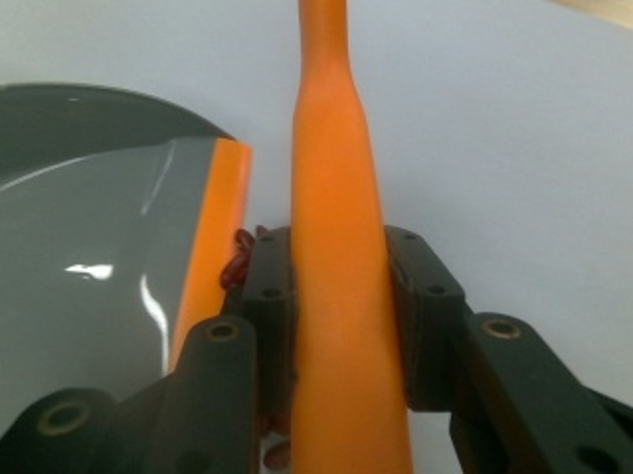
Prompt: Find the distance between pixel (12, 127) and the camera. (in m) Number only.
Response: 0.17

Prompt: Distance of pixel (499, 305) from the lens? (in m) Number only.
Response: 0.17

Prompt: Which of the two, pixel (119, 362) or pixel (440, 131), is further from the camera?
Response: pixel (440, 131)

